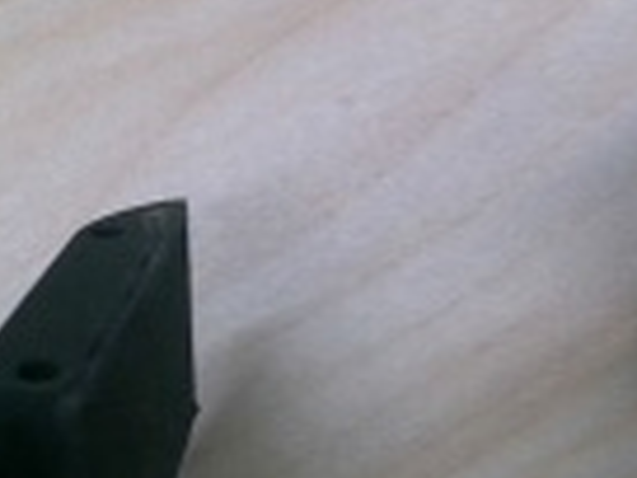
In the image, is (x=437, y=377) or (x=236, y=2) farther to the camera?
(x=236, y=2)

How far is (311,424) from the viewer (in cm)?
11.1

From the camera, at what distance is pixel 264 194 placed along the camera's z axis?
12.1 centimetres

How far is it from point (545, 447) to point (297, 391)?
2.8cm

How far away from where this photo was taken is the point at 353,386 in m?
0.112

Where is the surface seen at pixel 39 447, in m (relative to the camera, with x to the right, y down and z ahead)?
(-0.018, 0.014, 0.069)

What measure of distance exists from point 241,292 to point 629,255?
44mm

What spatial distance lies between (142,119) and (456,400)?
0.170 ft

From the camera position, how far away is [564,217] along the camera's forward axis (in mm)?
116

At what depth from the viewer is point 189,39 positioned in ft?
0.428

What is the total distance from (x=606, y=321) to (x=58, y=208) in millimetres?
66

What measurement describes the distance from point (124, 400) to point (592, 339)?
5.5 cm

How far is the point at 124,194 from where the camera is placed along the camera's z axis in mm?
124

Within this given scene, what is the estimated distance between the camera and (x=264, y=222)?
0.394 feet

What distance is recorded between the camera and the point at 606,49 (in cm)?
12.2

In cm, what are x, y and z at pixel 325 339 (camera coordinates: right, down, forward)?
(0.1, 1.1, 11.4)

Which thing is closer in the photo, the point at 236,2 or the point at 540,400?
the point at 540,400

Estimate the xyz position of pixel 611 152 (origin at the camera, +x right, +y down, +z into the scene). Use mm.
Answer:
(34, -10, 117)

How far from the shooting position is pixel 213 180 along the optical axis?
0.404 ft

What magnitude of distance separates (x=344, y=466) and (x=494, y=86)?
49 millimetres
